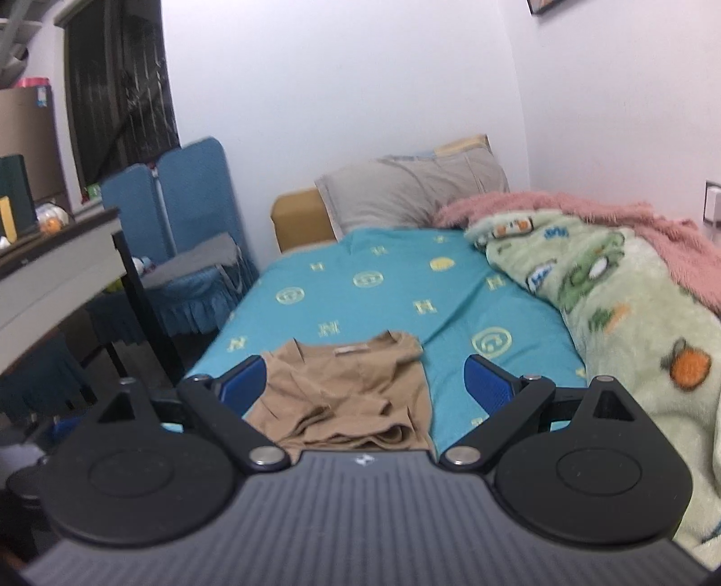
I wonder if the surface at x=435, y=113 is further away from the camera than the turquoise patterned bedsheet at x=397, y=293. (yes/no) Yes
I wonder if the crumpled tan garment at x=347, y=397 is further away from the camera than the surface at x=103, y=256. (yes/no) No
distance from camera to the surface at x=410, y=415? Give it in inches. Roughly 15.7 in from the viewpoint.
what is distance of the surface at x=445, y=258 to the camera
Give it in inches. The depth is 34.1 in.
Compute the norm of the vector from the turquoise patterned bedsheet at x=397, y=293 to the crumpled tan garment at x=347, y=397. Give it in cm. Just about 34.5 cm.
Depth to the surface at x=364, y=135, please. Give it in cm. 119.0 cm or so.
